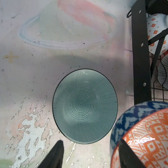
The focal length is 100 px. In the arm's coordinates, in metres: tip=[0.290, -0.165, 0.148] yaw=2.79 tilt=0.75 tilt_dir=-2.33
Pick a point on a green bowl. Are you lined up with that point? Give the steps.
Green bowl: at (85, 106)
Spot straight below the gripper: (71, 128)
Offset right in the image ≈ 0.032 m
Offset up in the image ≈ 0.034 m
Image right, in the arm's axes = (cos(yaw), sin(yaw)) = (cos(2.79), sin(2.79)) = (-0.939, 0.344)
Image up, in the arm's axes = (-sin(yaw), cos(yaw)) = (-0.344, -0.939)
Move = offset right · image right + offset up · image up = 0.032 · (-0.939, 0.344) + 0.034 · (-0.344, -0.939) = (-0.042, -0.021) m
Goal = tip + move = (0.290, -0.165) + (-0.042, -0.021) = (0.248, -0.186) m
Length of the move = √((-0.042)² + (-0.021)²) = 0.047 m
Lined up (within 0.02 m)? 0.047 ≥ 0.02, so no
